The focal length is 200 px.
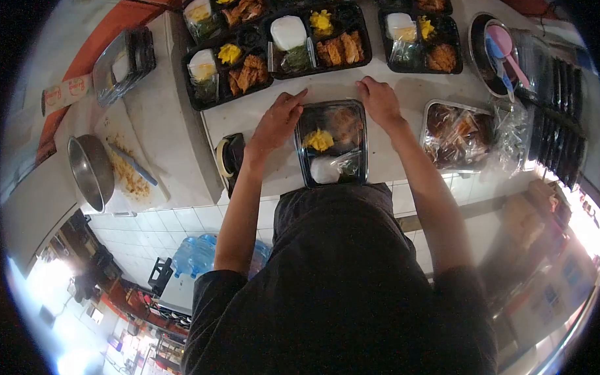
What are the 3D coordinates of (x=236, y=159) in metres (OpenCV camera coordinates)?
(-0.159, -0.070, 0.485)

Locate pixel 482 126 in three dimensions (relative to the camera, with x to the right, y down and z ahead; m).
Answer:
(0.532, -0.177, 0.388)

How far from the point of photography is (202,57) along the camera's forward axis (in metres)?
0.373

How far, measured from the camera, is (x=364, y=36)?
34.5cm

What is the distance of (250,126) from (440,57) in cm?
53.5

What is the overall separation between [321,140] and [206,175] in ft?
1.285

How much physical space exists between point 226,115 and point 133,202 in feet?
2.132

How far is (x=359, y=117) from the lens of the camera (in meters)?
0.437

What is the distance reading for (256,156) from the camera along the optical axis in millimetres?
393

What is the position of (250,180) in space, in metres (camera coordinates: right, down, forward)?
(-0.097, -0.013, 0.389)

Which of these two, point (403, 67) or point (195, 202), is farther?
point (195, 202)

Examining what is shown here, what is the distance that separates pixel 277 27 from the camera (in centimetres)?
33.0

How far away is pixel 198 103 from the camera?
47.0 cm

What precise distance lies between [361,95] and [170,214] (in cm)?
220.0

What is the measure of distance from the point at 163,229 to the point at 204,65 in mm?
2346

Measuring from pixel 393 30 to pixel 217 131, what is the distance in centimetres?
52.4

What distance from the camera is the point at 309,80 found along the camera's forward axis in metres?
0.436

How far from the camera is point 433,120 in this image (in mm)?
416

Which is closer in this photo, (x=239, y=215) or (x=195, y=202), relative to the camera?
(x=239, y=215)

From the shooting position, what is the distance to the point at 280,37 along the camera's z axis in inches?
13.60
